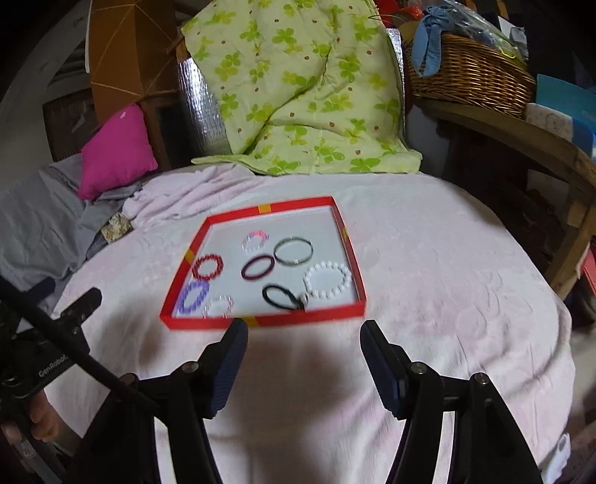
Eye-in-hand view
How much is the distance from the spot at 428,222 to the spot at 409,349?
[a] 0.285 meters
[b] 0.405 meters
a
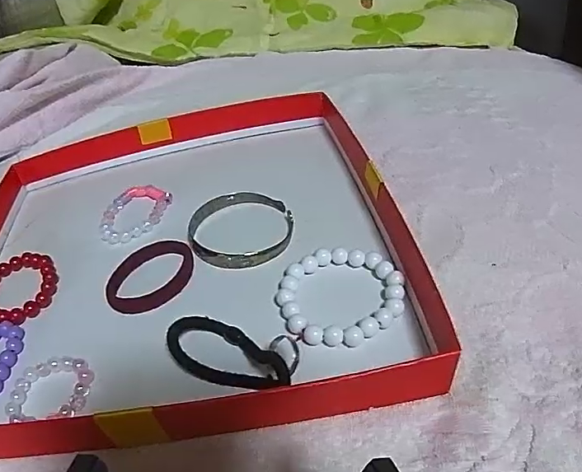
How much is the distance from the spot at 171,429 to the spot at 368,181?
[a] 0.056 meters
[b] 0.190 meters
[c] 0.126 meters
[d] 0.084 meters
b
